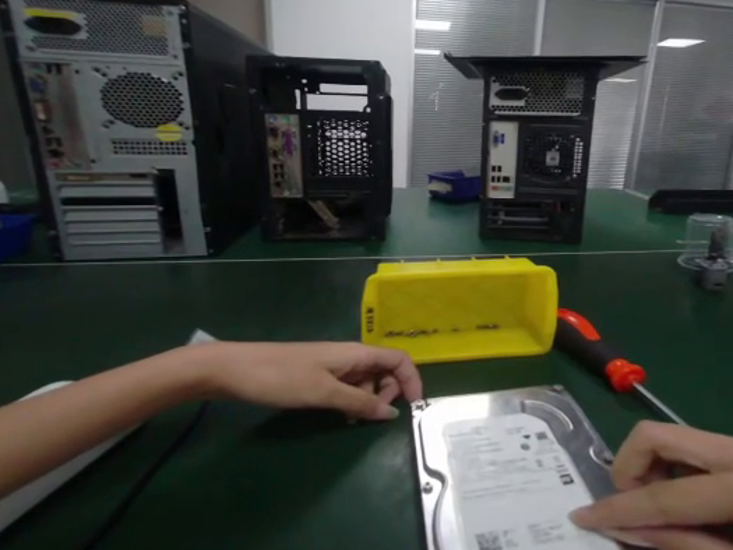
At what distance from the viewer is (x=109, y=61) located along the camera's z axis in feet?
1.772

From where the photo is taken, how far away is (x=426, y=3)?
9.471 ft

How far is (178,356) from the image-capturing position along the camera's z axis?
10.48 inches

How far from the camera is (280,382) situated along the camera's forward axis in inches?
10.79

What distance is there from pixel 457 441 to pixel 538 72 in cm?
58.2

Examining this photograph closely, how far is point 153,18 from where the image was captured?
50.2 cm

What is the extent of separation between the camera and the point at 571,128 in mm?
548

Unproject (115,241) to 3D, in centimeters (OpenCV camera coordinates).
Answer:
(-31.9, -6.9, 67.9)

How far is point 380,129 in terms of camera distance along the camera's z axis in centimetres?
62.5

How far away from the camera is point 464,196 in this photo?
947 mm

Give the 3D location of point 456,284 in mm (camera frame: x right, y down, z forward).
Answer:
(78, 12, 385)

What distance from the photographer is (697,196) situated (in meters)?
0.803

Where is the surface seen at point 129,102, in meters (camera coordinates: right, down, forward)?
(-0.286, -0.280, 0.567)
